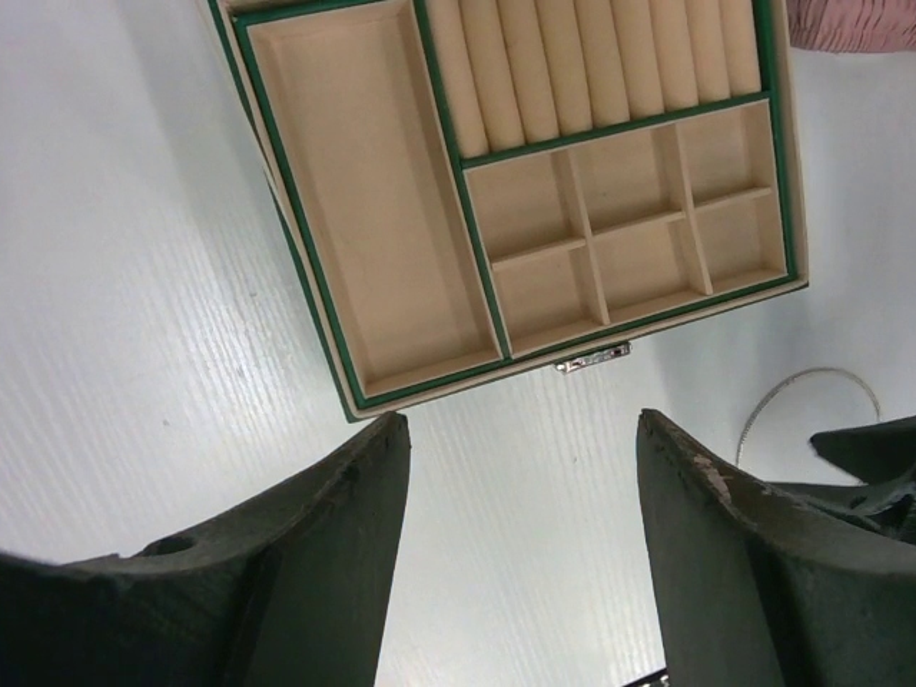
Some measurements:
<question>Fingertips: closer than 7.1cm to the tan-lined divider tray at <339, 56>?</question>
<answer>no</answer>
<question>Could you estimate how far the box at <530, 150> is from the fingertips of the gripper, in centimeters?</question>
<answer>around 14.2cm</answer>
